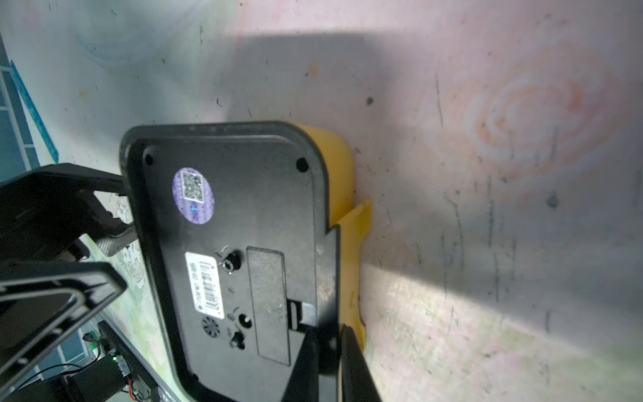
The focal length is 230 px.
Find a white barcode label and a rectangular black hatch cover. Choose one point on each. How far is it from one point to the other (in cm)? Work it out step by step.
White barcode label: pixel (207, 281), depth ~ 12.0 cm
Rectangular black hatch cover: pixel (267, 303), depth ~ 10.8 cm
Difference across the image ~ 3.5 cm
Depth difference = 12.0 - 10.8 = 1.2 cm
Total distance = sqrt(difference across the image**2 + depth difference**2) = sqrt(3.5**2 + 1.2**2) = 3.7 cm
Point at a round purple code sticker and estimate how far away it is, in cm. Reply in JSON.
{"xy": [192, 195], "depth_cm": 10.7}
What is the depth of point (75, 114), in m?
0.27
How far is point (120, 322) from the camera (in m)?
0.39
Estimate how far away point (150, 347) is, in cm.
33.8
